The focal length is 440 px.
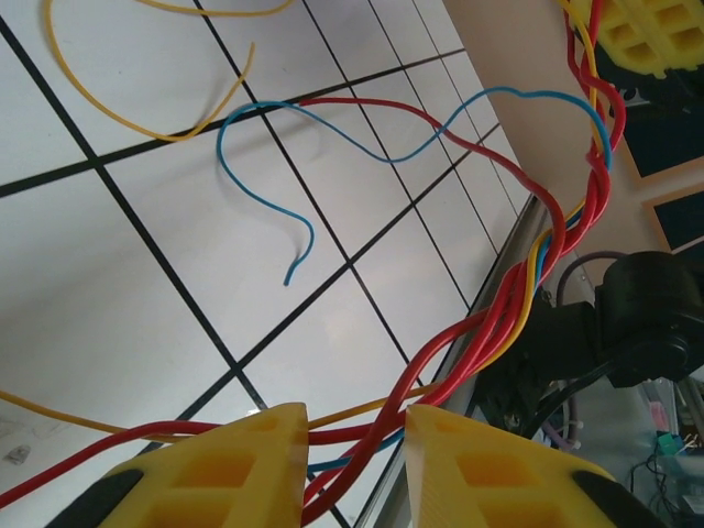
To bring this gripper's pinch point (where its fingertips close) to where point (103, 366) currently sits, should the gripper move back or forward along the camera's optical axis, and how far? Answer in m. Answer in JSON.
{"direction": "forward", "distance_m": 0.056}

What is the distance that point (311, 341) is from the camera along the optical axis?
0.223 meters

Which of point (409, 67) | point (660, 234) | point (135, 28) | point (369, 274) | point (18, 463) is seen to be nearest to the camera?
point (18, 463)

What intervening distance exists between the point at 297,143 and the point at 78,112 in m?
0.116

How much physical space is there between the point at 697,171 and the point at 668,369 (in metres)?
0.365

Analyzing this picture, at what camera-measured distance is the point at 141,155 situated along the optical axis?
0.597 feet

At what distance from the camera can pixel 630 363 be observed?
1.009 ft

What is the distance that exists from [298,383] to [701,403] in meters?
1.164

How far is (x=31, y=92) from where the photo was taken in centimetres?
15.7

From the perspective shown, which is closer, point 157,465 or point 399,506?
point 157,465

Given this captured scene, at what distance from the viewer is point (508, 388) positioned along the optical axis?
34.8 centimetres

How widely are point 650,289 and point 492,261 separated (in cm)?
13.5

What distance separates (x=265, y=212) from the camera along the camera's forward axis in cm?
22.4

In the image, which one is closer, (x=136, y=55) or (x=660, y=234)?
(x=136, y=55)

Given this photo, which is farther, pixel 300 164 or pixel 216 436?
pixel 300 164

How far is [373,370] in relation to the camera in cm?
25.0

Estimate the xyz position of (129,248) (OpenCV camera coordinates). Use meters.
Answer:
(-0.086, -0.007, 0.168)

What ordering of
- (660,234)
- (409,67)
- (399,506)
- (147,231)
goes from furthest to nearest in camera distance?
(660,234) > (409,67) > (399,506) > (147,231)

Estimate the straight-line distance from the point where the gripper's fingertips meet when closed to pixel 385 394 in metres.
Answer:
0.164

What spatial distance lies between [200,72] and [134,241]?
101mm

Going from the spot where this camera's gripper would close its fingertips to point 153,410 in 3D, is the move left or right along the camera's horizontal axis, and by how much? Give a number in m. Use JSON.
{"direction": "left", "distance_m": 0.073}

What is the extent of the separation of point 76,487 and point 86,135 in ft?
0.412

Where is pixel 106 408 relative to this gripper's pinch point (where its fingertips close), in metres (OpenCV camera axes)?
(-0.085, 0.014, 0.053)

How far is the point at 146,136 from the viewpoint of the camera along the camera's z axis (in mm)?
186

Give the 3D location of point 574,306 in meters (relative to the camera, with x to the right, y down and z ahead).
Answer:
(0.185, 0.033, 0.355)

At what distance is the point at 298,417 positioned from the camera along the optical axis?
8.4 cm

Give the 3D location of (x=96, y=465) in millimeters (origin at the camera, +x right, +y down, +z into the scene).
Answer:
(-83, 65, 141)
